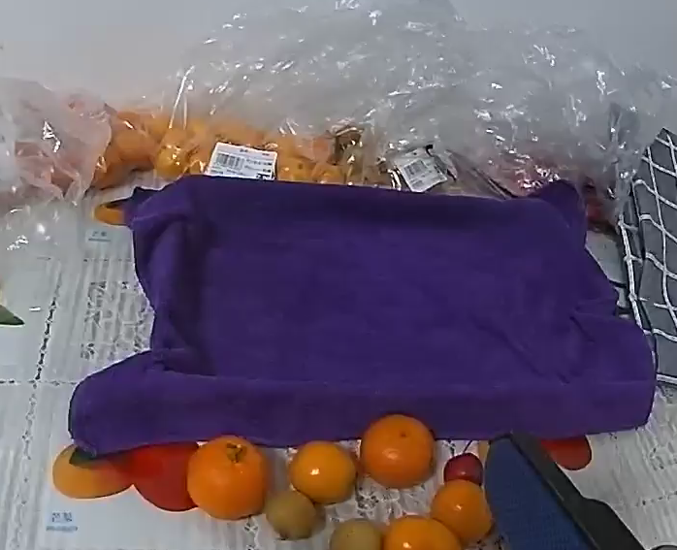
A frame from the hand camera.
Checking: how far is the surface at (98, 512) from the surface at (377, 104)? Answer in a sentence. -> The distance is about 42.7 cm.
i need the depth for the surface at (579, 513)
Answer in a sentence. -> The camera is 8.5 cm from the surface at (579, 513).
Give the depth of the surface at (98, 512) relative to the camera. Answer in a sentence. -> Its depth is about 27.1 cm.
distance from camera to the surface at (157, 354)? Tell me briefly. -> Looks like 31.1 cm.
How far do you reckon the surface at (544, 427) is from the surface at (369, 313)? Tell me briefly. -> Roughly 14.6 cm.
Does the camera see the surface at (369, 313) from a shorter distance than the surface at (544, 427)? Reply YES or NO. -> NO
